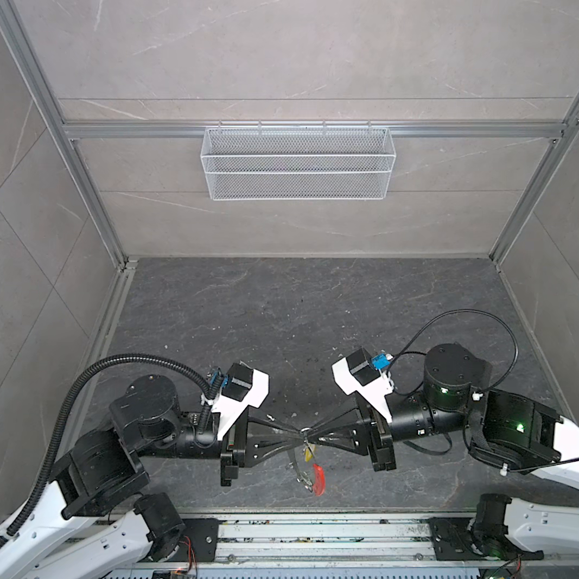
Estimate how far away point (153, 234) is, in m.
1.198
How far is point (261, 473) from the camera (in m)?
0.831
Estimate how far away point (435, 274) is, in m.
1.193
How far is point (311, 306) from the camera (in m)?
1.114
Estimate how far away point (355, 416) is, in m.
0.486
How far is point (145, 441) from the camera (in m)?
0.445
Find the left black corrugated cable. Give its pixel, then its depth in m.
(187, 375), 0.430 m
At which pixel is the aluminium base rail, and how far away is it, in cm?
(260, 555), 74.5 cm
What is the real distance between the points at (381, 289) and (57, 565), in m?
0.927
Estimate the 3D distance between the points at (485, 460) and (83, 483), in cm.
45.4
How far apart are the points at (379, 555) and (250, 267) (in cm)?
78.9
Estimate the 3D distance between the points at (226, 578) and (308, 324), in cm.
58.2
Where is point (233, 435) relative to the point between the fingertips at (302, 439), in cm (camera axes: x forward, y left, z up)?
-4.4, 8.3, 2.1
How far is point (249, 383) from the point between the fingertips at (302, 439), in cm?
13.0
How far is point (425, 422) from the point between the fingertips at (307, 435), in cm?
14.9
